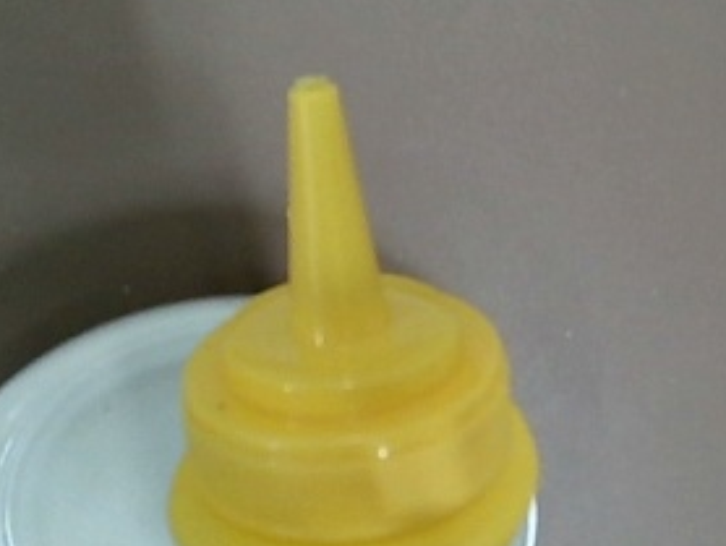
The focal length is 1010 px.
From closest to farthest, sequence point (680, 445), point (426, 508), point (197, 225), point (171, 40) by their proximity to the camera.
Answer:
point (426, 508) < point (171, 40) < point (197, 225) < point (680, 445)

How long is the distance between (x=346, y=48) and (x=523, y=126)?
0.197ft

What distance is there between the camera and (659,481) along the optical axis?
1.230 ft

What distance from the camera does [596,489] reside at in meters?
0.374

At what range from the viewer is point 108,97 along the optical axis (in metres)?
0.294

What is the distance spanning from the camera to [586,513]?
0.377 metres

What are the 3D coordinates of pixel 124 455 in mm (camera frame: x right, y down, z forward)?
(-77, 60, 335)

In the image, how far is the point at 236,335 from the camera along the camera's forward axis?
0.409 feet

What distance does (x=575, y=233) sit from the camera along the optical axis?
328 mm

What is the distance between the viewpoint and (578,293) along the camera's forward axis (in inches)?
13.29

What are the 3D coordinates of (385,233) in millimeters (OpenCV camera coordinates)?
(8, -12, 320)

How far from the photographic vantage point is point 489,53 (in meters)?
0.301

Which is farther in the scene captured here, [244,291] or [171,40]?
[244,291]

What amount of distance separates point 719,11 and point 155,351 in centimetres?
20.1

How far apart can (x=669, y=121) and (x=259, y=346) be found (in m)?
0.229

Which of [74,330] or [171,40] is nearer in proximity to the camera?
[171,40]

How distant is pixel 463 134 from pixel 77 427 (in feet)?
0.500

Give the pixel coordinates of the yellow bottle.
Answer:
[348,521]
